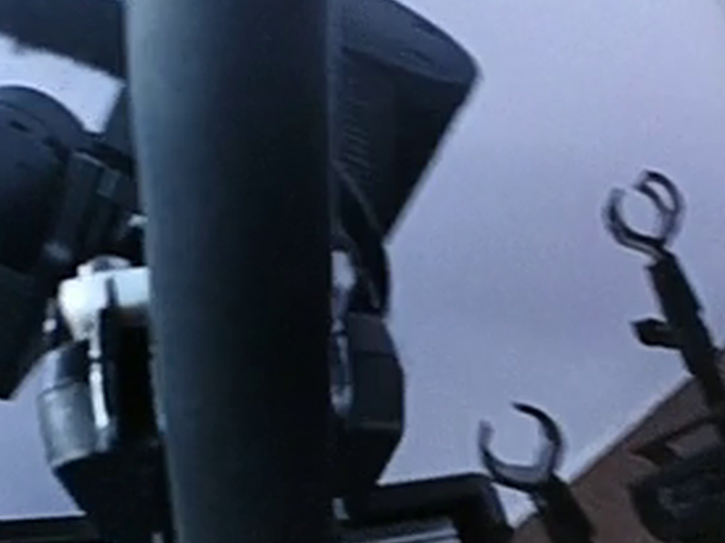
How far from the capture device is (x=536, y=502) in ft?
1.355

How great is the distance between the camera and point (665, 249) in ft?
1.522

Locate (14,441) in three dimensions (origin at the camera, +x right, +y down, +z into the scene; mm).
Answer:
(-237, 118, 575)

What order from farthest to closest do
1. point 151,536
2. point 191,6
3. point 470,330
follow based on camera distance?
point 470,330, point 151,536, point 191,6

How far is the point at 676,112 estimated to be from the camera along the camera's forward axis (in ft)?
2.329

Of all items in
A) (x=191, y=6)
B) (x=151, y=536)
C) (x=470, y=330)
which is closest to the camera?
(x=191, y=6)

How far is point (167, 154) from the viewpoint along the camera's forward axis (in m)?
0.048

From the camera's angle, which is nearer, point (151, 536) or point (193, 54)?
point (193, 54)

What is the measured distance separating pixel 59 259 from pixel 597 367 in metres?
0.585

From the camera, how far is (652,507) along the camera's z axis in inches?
11.70

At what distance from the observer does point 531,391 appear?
70.0 cm

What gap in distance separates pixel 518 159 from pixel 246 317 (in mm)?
632

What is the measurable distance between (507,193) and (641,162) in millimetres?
130

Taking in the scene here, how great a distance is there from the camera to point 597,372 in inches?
28.31

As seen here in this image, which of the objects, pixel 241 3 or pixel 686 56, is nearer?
pixel 241 3

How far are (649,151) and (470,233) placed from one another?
17.7cm

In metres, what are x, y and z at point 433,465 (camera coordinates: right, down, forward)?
(0.056, 0.149, 0.681)

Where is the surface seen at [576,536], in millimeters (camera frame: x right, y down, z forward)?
(108, 131, 426)

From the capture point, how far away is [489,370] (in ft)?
2.242

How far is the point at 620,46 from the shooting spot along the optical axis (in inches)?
26.84

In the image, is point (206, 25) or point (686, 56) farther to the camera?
point (686, 56)

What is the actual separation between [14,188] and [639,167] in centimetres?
59.0

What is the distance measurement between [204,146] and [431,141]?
0.143 meters
